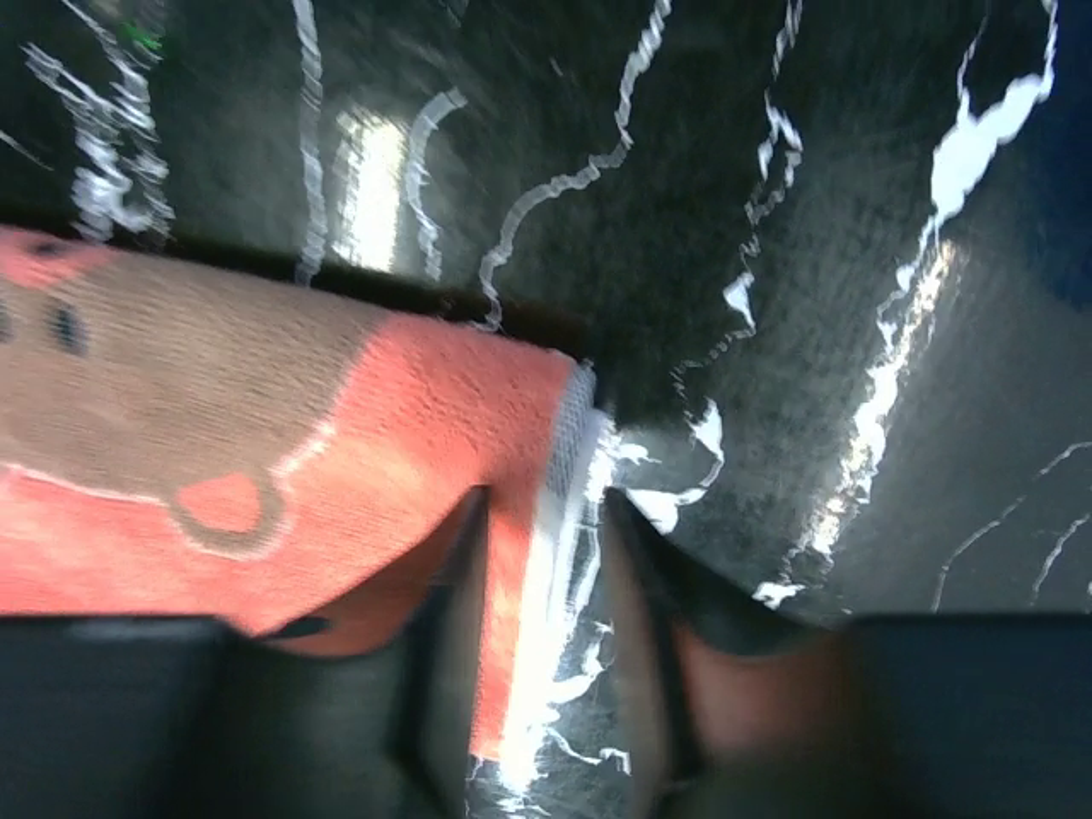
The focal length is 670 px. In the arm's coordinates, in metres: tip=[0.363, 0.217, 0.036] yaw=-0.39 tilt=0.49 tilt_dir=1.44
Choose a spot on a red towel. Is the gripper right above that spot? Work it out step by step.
Red towel: pixel (256, 427)
Going straight down, the gripper lands at: (545, 501)
Error right in the picture: about -0.070 m
Error up in the picture: about 0.012 m
Picture right, in the arm's axes = (cos(yaw), sin(yaw)) = (cos(-0.39), sin(-0.39)) = (0.925, -0.380)
Picture up, in the arm's axes = (-sin(yaw), cos(yaw)) = (0.380, 0.925)
Move = error right * picture right + error up * picture up = -0.070 * (0.925, -0.380) + 0.012 * (0.380, 0.925) = (-0.060, 0.038) m
Target = tip + move = (0.363, 0.217) + (-0.060, 0.038) = (0.303, 0.255) m
Length of the move = sqrt((-0.060)^2 + 0.038^2) = 0.071 m
Lined up (within 0.02 m)? 0.071 >= 0.02, so no
